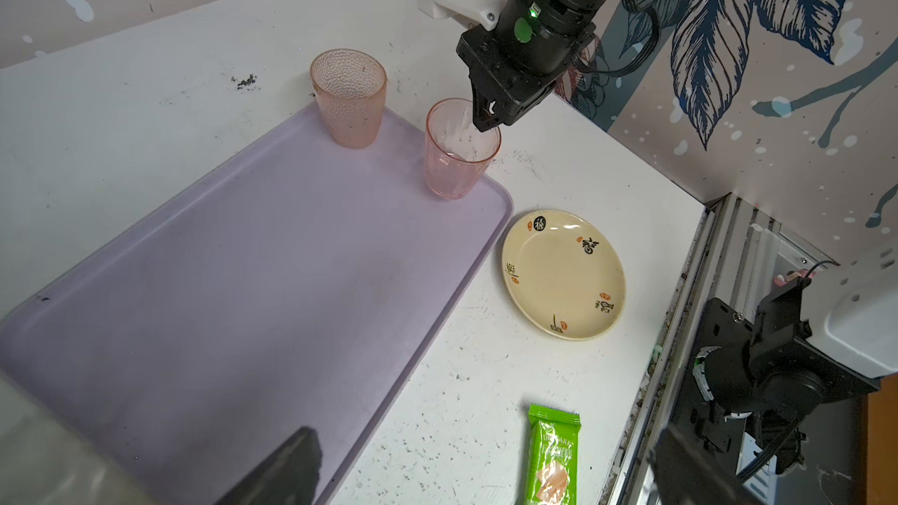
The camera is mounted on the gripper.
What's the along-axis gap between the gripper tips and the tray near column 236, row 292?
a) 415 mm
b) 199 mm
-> b
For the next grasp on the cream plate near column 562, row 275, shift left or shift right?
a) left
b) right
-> b
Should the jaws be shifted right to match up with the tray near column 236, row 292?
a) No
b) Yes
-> a
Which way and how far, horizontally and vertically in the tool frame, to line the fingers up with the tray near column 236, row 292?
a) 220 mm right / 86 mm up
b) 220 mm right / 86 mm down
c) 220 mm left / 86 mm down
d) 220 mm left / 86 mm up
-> c
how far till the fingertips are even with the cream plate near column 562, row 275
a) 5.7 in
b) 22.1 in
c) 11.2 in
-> c
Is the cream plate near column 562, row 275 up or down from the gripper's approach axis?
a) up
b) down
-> b
